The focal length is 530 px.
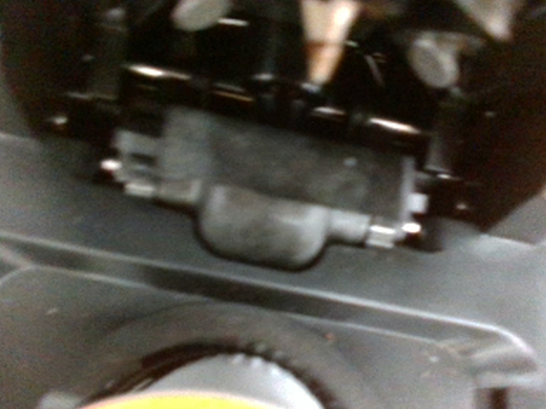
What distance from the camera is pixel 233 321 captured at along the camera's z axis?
0.086m

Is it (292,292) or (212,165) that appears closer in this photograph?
(212,165)

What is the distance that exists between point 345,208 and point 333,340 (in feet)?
0.135

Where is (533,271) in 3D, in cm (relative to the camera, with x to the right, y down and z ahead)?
(4.9, 1.2, 9.9)

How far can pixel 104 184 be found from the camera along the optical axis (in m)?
0.094

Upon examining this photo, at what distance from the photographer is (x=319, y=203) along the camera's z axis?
0.214ft

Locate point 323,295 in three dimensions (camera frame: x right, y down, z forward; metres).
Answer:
(0.009, 0.016, 0.091)

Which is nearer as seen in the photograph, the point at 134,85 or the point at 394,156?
the point at 394,156

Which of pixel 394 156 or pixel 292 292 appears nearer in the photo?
pixel 394 156

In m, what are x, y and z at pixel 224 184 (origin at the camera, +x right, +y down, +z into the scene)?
(-0.006, -0.002, 0.064)

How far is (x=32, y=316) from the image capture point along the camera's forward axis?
0.298 ft

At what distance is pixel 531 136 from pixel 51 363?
8.9 cm

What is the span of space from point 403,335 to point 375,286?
0.044 ft

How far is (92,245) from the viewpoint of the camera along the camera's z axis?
0.288 ft

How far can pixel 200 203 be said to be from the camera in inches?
3.60

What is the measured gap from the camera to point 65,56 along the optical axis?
0.317 ft

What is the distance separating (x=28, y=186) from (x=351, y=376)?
62mm

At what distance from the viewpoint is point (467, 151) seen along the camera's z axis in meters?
0.108

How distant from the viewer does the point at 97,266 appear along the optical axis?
91 mm

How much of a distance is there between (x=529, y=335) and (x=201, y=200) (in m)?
0.062

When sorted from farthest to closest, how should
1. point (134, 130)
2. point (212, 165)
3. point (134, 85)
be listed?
1. point (134, 85)
2. point (134, 130)
3. point (212, 165)

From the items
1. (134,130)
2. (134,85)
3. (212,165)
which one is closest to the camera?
(212,165)

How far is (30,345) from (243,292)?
36mm
